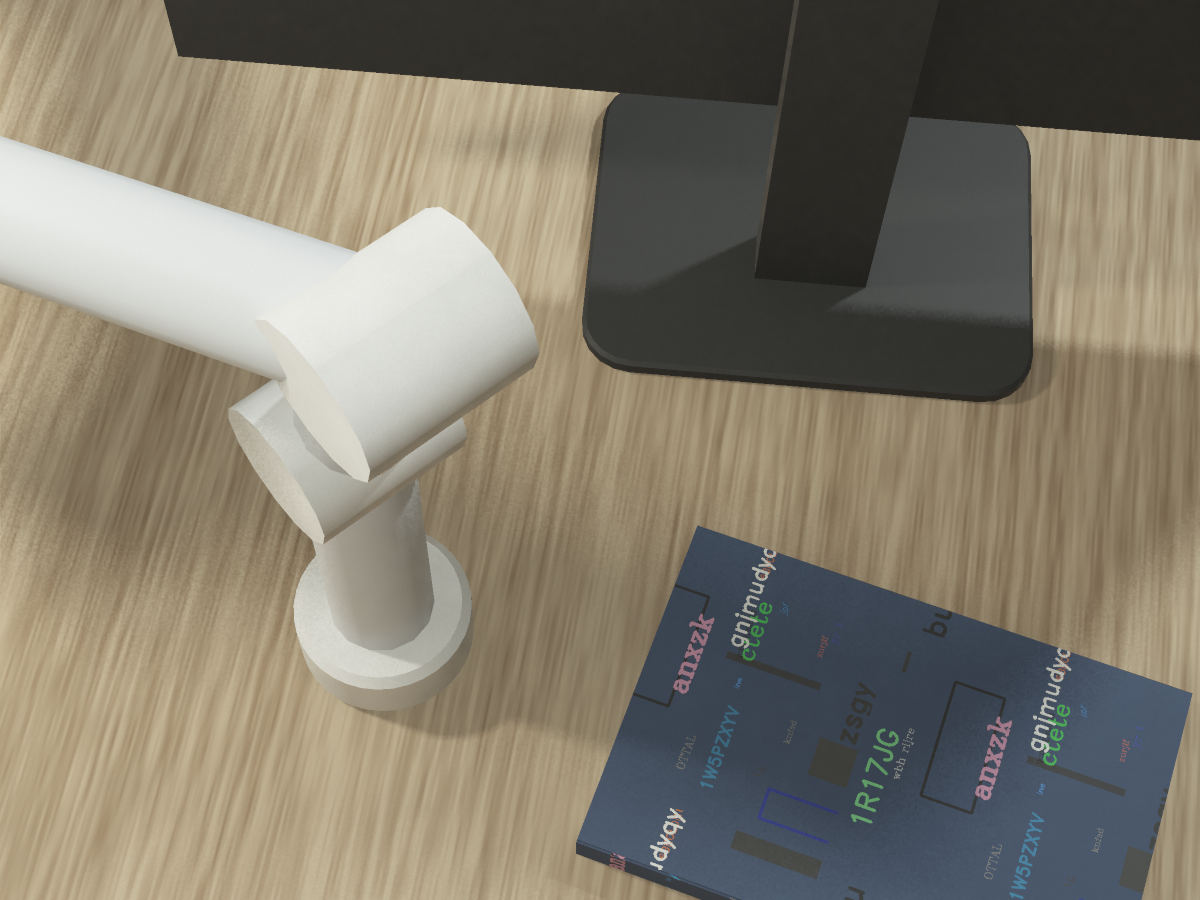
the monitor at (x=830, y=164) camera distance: 0.913 meters.
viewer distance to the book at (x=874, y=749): 0.883 meters.
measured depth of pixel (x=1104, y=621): 0.932 meters.
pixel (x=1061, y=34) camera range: 0.861 meters.
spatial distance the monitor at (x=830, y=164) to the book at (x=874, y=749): 0.261 meters.
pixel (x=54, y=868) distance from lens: 0.871 meters.
